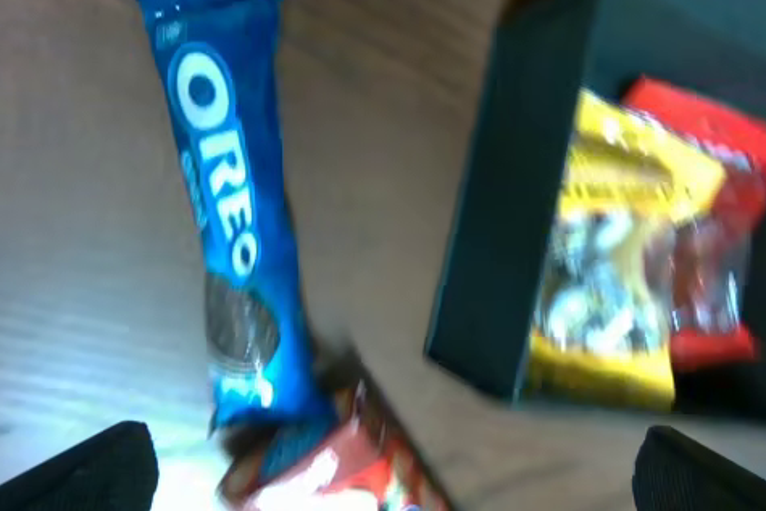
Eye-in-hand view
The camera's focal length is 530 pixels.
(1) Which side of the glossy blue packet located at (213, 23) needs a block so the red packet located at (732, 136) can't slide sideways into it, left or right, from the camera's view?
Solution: Right
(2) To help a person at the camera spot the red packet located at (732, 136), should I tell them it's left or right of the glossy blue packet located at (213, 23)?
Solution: Right
